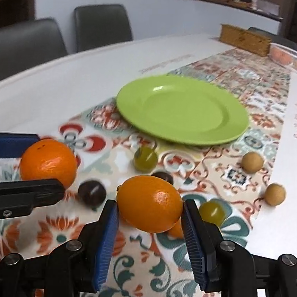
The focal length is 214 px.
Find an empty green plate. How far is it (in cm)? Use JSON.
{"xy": [182, 112], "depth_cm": 34.5}
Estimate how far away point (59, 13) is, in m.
0.875
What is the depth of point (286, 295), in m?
0.046
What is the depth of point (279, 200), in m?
0.202
